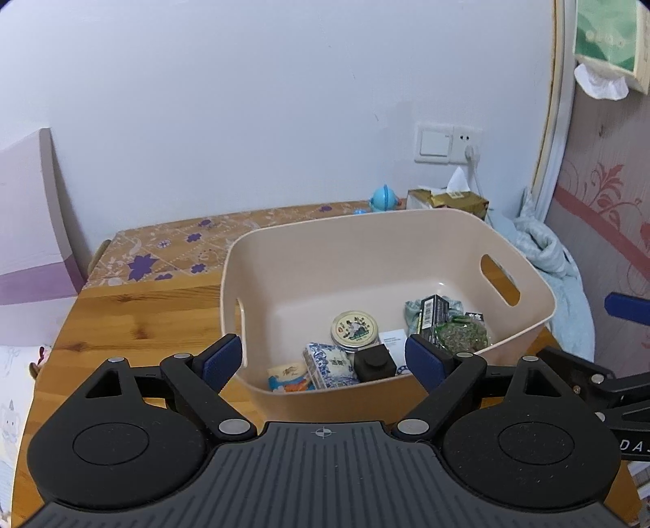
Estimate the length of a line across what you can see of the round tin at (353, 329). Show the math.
Actual span ~ 5.4 cm
Edge pixels: (332, 339), (375, 320)
Span in the image = sqrt((375 - 332)**2 + (339 - 320)**2) = 47 px
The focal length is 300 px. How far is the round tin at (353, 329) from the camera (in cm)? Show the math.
Distance from the camera = focal length * actual span / span in the image = 300 * 5.4 / 47 = 34.5 cm
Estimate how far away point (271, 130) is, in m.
0.521
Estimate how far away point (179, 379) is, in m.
0.079
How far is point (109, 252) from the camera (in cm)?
50.7
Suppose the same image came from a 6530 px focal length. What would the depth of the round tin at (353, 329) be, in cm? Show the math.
Distance from the camera = focal length * actual span / span in the image = 6530 * 5.4 / 47 = 750.3 cm
